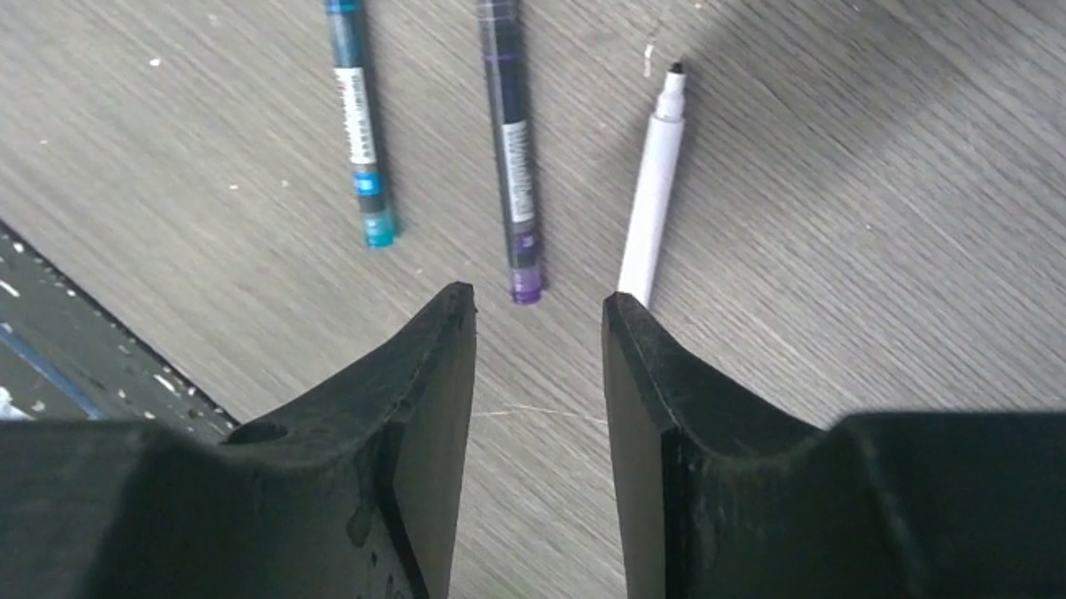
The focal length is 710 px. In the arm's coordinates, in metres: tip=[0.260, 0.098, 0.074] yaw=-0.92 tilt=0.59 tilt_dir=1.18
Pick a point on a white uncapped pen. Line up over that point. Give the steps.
White uncapped pen: pixel (652, 189)
Where the gripper would land: (610, 206)
Gap right in the image ≈ 0.014 m
Gap up in the image ≈ 0.010 m
Image right, in the arm's axes = (cos(yaw), sin(yaw)) = (cos(-0.92), sin(-0.92)) = (0.606, -0.796)
Image up, in the arm's axes = (-sin(yaw), cos(yaw)) = (0.796, 0.606)
Move = gap right * image right + gap up * image up = 0.014 * (0.606, -0.796) + 0.010 * (0.796, 0.606) = (0.016, -0.005) m
Goal = tip + move = (0.260, 0.098) + (0.016, -0.005) = (0.276, 0.093) m
Length of the move = sqrt(0.016^2 + (-0.005)^2) = 0.017 m
Already lined up (within 0.02 m)? 0.017 < 0.02, so yes
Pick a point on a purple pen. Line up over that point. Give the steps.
Purple pen: pixel (501, 82)
Where the gripper would land: (610, 206)
Gap right in the image ≈ -0.029 m
Gap up in the image ≈ 0.036 m
Image right, in the arm's axes = (cos(yaw), sin(yaw)) = (cos(-0.92), sin(-0.92)) = (0.606, -0.796)
Image up, in the arm's axes = (-sin(yaw), cos(yaw)) = (0.796, 0.606)
Move = gap right * image right + gap up * image up = -0.029 * (0.606, -0.796) + 0.036 * (0.796, 0.606) = (0.011, 0.045) m
Goal = tip + move = (0.260, 0.098) + (0.011, 0.045) = (0.271, 0.143) m
Length of the move = sqrt(0.011^2 + 0.045^2) = 0.046 m
Already lined up (within 0.02 m)? 0.046 >= 0.02, so no
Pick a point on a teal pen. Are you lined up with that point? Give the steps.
Teal pen: pixel (352, 49)
Where the gripper would land: (610, 206)
Gap right in the image ≈ -0.076 m
Gap up in the image ≈ 0.044 m
Image right, in the arm's axes = (cos(yaw), sin(yaw)) = (cos(-0.92), sin(-0.92)) = (0.606, -0.796)
Image up, in the arm's axes = (-sin(yaw), cos(yaw)) = (0.796, 0.606)
Move = gap right * image right + gap up * image up = -0.076 * (0.606, -0.796) + 0.044 * (0.796, 0.606) = (-0.011, 0.087) m
Goal = tip + move = (0.260, 0.098) + (-0.011, 0.087) = (0.249, 0.185) m
Length of the move = sqrt((-0.011)^2 + 0.087^2) = 0.088 m
Lined up (within 0.02 m)? 0.088 >= 0.02, so no
